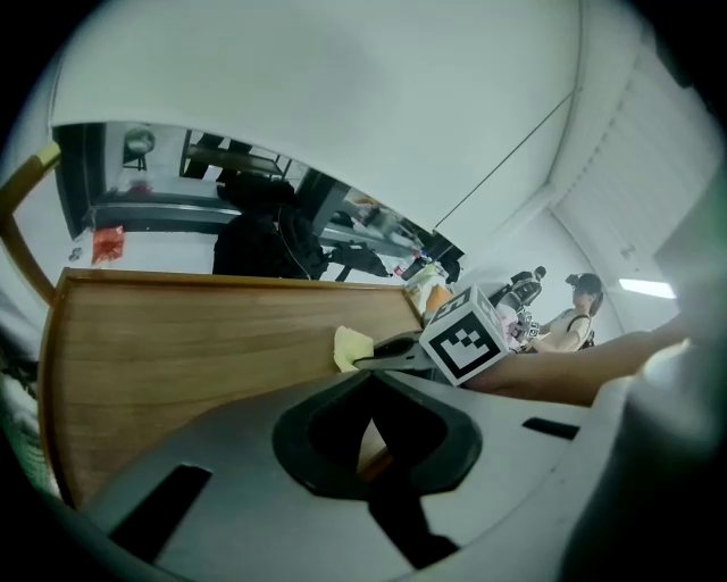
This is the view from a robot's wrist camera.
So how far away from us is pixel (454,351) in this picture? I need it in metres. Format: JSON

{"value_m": 0.146}

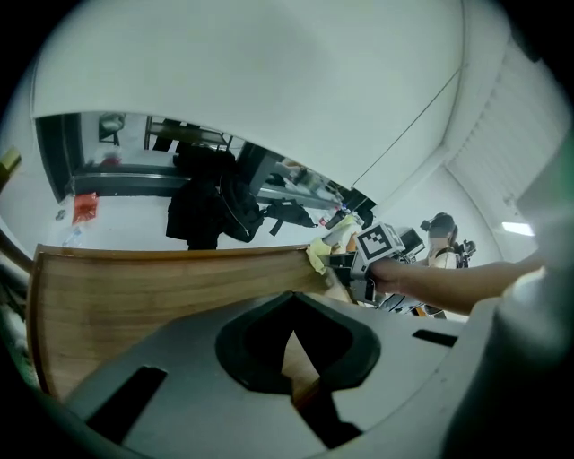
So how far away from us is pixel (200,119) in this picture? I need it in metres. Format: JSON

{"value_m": 0.278}

